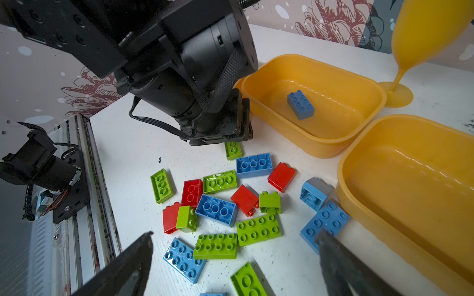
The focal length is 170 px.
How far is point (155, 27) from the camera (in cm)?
12.0
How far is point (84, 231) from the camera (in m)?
0.327
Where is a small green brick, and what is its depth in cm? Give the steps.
Position in the image: (214, 246)
Edge pixels: (195, 246), (237, 246)
Size in pixels = 237 − 195 = 42 px
Actual size ≈ 6.3 cm
Distance = focal length × actual size / size in pixels = 170 × 6.3 / 42 = 25.5 cm
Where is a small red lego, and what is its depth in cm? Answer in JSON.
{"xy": [170, 212], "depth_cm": 29.3}
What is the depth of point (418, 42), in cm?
24.6
